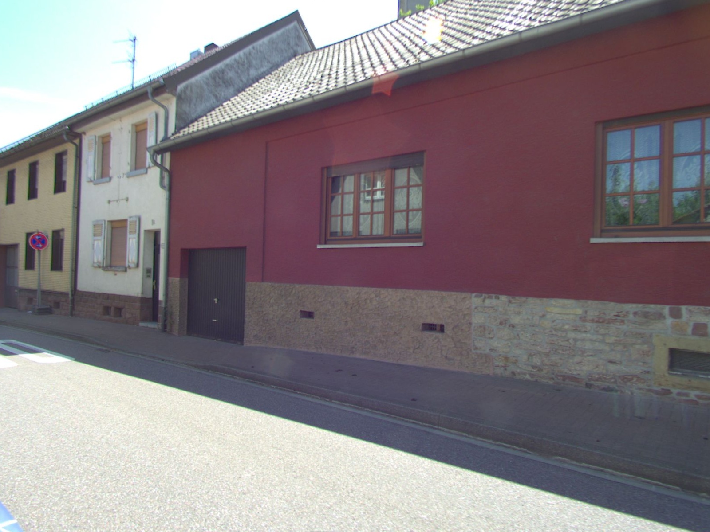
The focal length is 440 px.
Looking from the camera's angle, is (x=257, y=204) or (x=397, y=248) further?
(x=257, y=204)

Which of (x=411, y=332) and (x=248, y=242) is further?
(x=248, y=242)

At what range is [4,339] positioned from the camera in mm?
10454

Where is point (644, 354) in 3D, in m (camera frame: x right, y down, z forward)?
(3.38, 1.01, 5.46)

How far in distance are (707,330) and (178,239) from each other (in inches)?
400

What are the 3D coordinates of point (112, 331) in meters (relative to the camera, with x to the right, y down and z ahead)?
(-6.34, 1.67, 11.14)

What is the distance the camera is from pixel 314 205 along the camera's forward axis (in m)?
8.43

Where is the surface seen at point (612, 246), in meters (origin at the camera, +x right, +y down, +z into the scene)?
(3.16, -0.24, 5.73)

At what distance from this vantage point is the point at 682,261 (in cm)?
531

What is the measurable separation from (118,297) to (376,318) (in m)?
8.83

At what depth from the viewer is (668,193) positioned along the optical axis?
582cm

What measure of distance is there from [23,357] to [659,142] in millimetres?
10774

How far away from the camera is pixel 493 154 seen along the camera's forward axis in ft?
21.5

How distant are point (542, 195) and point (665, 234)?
1.43m

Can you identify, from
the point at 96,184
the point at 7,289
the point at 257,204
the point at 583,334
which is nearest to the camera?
the point at 583,334

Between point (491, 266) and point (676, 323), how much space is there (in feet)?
7.17

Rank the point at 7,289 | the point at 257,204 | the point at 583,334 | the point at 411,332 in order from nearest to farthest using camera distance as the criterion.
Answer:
1. the point at 583,334
2. the point at 411,332
3. the point at 257,204
4. the point at 7,289

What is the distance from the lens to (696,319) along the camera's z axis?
5.23m

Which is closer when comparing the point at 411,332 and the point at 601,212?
the point at 601,212

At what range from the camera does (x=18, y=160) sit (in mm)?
17363

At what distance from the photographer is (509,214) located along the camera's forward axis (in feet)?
20.9

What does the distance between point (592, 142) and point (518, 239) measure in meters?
1.47

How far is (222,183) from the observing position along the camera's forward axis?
9945 millimetres
